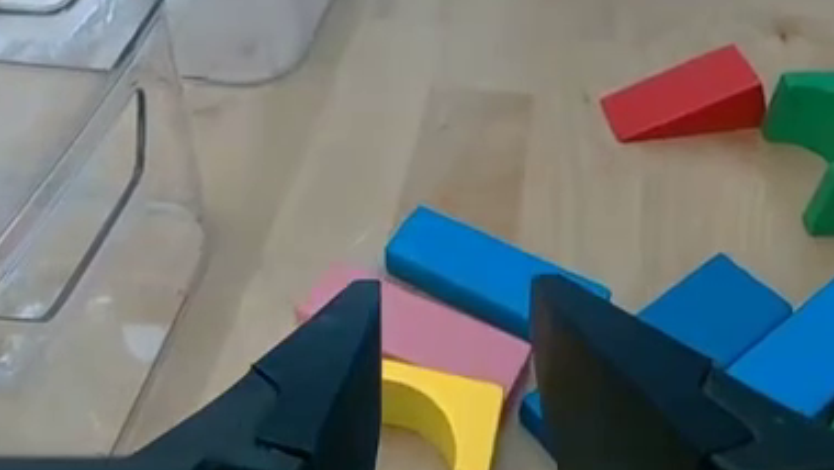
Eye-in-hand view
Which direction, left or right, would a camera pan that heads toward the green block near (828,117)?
right
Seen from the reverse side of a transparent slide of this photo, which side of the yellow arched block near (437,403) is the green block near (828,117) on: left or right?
left
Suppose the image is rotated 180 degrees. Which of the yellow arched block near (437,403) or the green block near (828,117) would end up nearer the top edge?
the yellow arched block
